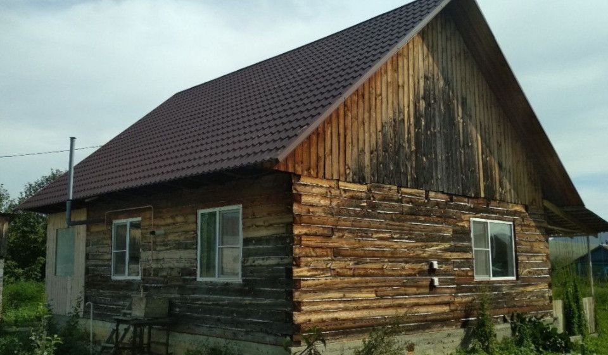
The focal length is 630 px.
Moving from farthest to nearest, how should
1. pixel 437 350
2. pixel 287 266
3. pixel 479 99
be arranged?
pixel 479 99
pixel 437 350
pixel 287 266

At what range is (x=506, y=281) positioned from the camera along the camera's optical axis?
15109 millimetres

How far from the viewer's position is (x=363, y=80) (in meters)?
11.6

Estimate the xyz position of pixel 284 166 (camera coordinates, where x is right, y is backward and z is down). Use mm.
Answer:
(-326, -10258, -186)

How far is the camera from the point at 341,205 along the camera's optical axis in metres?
11.3

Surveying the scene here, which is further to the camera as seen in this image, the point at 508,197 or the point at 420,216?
the point at 508,197

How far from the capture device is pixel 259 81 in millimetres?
16016

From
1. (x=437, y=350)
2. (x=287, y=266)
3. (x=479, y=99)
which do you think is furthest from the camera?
(x=479, y=99)

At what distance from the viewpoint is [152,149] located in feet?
50.3

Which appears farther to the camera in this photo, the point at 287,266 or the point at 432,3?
the point at 432,3

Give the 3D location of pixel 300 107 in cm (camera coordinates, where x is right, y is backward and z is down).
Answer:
(-6, -1169, -130)

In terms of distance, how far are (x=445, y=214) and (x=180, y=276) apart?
5.74 metres

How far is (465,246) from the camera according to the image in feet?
45.6

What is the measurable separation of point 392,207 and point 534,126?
5602 millimetres

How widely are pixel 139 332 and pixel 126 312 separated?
2.06 feet

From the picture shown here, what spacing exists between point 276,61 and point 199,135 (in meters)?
4.41

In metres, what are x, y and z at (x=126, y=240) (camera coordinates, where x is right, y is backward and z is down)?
(-4.11, -14.55, 1.47)

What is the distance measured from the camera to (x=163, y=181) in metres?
12.1

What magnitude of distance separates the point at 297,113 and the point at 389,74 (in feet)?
8.20

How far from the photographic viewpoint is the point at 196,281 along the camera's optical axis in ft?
40.1

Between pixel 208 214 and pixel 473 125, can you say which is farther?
pixel 473 125

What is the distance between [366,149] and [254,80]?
5.64 meters

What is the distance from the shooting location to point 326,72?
13.1 m
